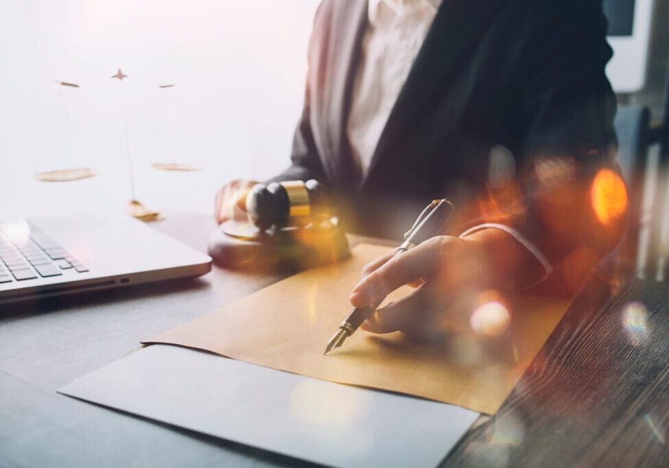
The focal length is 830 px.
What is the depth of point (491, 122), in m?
0.941
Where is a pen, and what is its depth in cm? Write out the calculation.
Pixel: (411, 239)
Edges: (326, 353), (448, 199)
Size in the image = √((448 - 326)² + (353 - 199)²) = 196 px
True size ≈ 15.1 cm
Distance = focal length × true size / size in the image = 830 × 15.1 / 196 = 63.9 cm
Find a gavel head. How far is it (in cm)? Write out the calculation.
Pixel: (286, 203)
Edges: (246, 207), (327, 200)
Size in the image = √((327 - 246)² + (207 - 200)²) = 81 px
True size ≈ 7.6 cm
Distance = focal length × true size / size in the image = 830 × 7.6 / 81 = 77.9 cm
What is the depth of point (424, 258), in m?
0.602
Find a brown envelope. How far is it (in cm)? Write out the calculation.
Pixel: (364, 353)
Edges: (148, 340), (535, 353)
Size in the image = √((535 - 148)² + (353 - 340)²) = 387 px
True size ≈ 26.4 cm
Distance = focal length × true size / size in the image = 830 × 26.4 / 387 = 56.6 cm
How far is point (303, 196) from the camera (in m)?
0.781
